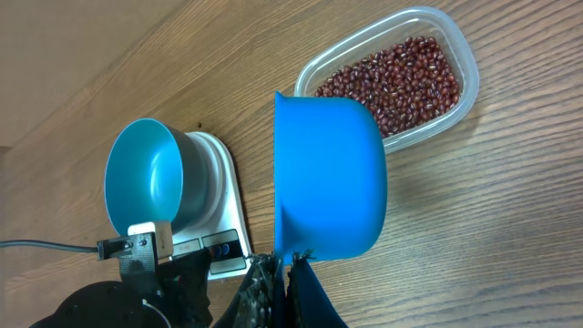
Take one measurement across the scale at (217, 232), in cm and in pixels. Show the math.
Real size ≈ 20.7 cm
Opposite edges: (211, 135), (211, 279)
Size in the image = 279 − 135 = 144 px
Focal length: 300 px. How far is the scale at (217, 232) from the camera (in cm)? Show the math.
Distance = focal length × real size / size in the image = 300 × 20.7 / 144 = 43.1 cm
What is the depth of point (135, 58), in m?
0.590
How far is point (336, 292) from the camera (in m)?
0.345
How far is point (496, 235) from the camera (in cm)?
27.4
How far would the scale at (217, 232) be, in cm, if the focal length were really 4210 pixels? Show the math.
Distance = focal length × real size / size in the image = 4210 × 20.7 / 144 = 605.2 cm
